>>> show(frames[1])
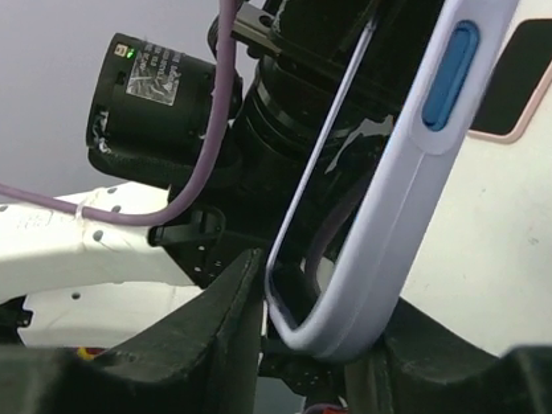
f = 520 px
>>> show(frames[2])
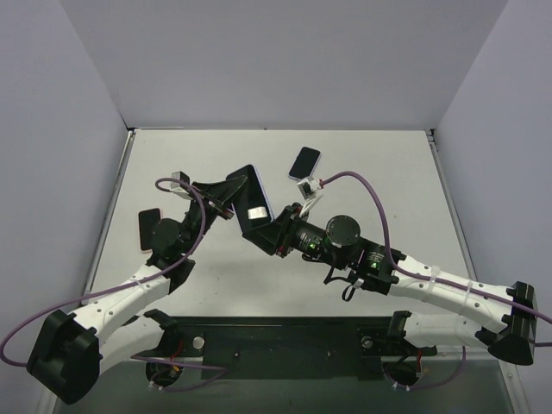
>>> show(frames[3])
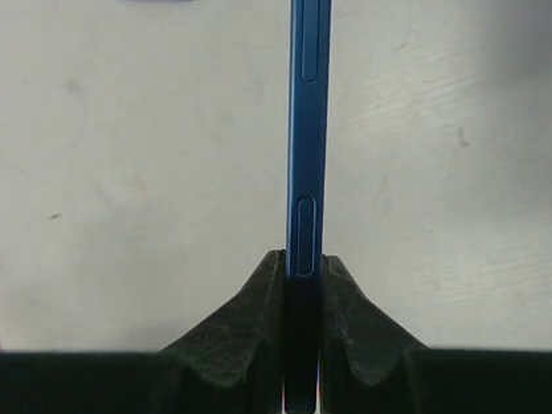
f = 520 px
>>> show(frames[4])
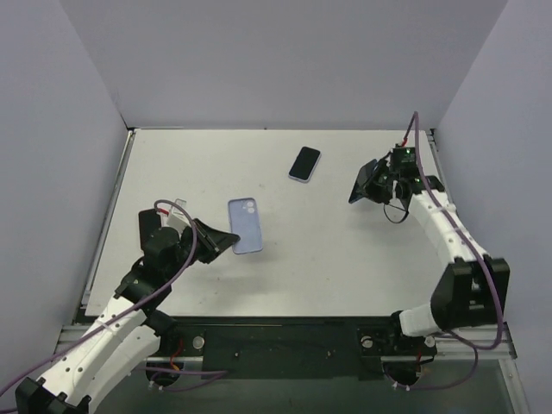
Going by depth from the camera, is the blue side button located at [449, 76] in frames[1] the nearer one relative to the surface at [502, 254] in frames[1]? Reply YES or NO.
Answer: YES
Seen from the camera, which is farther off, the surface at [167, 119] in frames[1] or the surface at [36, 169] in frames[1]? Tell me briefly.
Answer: I'd go with the surface at [36, 169] in frames[1].
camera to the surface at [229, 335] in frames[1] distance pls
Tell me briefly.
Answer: Roughly 9 cm.
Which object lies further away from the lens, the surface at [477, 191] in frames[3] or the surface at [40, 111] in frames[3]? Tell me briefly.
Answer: The surface at [40, 111] in frames[3], by depth.
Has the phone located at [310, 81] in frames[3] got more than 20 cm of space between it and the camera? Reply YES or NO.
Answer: NO
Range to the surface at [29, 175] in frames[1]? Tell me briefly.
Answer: About 62 cm.
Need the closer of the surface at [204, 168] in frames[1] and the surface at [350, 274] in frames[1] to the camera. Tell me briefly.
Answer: The surface at [350, 274] in frames[1].
